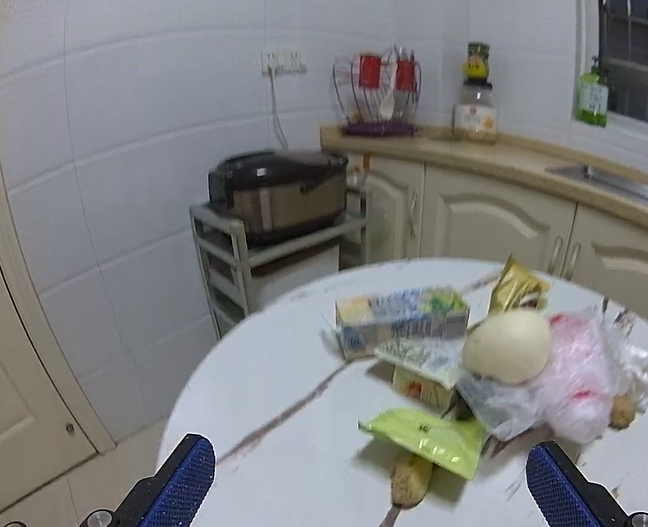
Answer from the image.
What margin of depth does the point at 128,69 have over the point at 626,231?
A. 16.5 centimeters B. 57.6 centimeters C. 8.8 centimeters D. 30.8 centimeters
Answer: A
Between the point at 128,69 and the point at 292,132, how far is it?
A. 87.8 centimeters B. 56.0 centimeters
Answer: B
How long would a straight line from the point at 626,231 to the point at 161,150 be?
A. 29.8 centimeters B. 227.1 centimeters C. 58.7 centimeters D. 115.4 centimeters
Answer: D
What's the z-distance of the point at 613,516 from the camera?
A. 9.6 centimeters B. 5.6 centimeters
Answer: B
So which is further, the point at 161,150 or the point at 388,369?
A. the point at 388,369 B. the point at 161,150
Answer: B
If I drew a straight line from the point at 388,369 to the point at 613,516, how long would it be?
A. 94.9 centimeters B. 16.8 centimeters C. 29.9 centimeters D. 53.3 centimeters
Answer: C
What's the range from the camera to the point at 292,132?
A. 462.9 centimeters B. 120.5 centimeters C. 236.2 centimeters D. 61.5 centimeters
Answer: B
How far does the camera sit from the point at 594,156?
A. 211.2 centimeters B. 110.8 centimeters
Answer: B
